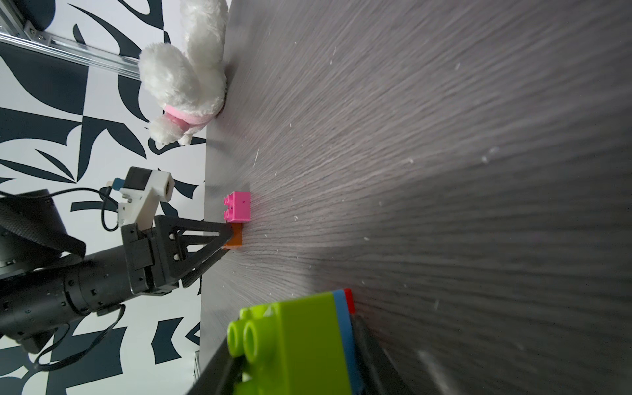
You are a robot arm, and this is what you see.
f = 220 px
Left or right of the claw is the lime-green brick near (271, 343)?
left
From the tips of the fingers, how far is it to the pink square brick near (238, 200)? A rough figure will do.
18 centimeters
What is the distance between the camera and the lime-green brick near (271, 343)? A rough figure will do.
7 centimeters
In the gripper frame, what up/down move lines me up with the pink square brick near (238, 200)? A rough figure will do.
3 centimeters down
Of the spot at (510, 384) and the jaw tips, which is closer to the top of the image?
the jaw tips
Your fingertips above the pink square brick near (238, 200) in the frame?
no
